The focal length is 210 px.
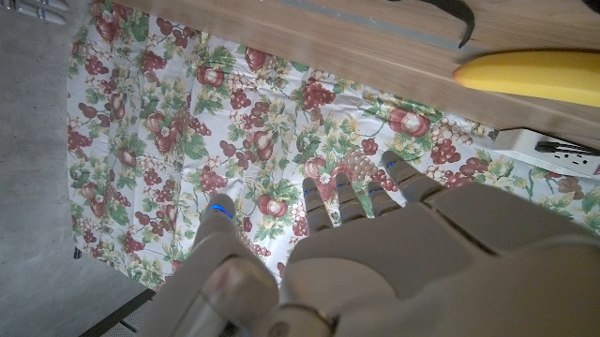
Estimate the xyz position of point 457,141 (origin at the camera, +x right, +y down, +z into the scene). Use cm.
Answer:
(38.0, -8.2, 50.1)

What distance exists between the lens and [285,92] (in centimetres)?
59.7

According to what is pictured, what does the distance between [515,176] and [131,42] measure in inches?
45.44

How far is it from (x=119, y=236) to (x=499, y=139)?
121.7cm

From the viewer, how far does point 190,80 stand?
652mm

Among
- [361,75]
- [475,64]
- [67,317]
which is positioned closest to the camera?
[475,64]

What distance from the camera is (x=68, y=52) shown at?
70.3 cm

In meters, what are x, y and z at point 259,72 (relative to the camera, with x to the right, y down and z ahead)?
(-0.122, -0.287, 0.610)

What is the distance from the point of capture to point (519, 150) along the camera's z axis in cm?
41.5

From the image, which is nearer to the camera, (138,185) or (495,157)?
(495,157)

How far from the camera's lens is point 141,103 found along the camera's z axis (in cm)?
70.3

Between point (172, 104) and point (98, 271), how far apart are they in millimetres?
943

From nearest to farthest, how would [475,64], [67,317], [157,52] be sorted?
[475,64], [157,52], [67,317]

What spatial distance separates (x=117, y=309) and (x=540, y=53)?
1887 mm

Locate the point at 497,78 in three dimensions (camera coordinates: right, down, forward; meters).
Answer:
(0.223, -0.105, 0.235)

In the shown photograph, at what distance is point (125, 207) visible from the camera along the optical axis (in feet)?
2.516

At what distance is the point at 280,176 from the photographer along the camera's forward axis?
59.6 cm

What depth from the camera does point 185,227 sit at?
0.707 metres

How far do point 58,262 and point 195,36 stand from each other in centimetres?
102.8

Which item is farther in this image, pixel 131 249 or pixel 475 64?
pixel 131 249

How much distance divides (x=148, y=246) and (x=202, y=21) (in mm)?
726

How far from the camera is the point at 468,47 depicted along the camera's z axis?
0.248 meters
